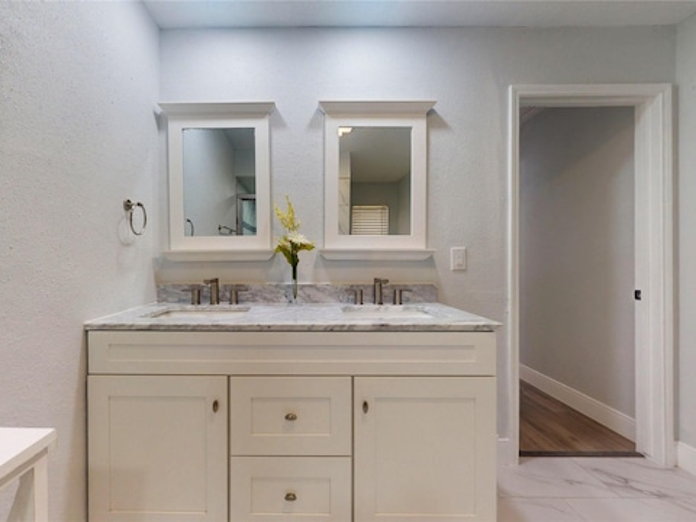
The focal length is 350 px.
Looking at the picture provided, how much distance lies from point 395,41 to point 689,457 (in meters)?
2.53

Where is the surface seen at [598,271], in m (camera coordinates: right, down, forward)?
(1.61, 0.07, 2.56)

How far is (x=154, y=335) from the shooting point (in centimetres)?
119

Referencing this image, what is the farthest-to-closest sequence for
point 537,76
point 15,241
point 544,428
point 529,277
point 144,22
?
point 529,277, point 544,428, point 537,76, point 144,22, point 15,241

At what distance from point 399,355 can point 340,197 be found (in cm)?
89

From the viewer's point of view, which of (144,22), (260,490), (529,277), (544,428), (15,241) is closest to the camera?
(15,241)

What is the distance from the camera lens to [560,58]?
1995mm

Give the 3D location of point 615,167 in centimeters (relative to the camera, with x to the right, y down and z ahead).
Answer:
(162, -58, 241)

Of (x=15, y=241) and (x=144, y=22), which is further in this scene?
(x=144, y=22)

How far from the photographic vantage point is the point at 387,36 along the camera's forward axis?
1.88 meters

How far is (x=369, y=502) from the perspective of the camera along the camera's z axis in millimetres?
1262

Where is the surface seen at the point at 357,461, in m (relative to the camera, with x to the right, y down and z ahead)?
(0.02, 0.71, 1.26)

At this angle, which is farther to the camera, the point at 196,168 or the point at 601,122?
the point at 601,122

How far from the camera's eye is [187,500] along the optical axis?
3.90 feet

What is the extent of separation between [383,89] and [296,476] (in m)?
1.82

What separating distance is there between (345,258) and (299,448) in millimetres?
937

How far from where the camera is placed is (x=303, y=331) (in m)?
1.26

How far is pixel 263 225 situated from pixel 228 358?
2.59ft

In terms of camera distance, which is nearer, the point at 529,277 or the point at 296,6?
the point at 296,6

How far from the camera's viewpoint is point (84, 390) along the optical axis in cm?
115

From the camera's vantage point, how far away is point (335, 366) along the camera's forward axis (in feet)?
4.17

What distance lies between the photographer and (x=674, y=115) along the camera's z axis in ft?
6.63

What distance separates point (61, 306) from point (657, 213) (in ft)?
8.87
